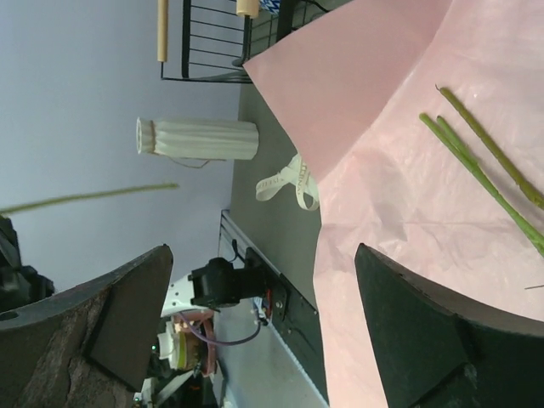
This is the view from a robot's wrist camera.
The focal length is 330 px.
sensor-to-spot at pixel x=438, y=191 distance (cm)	33.2
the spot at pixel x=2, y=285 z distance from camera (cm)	33.2
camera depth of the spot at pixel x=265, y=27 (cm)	65.2
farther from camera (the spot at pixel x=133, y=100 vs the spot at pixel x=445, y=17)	spot at pixel x=133, y=100
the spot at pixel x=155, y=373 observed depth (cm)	172.5
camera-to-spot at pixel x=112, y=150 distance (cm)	77.1
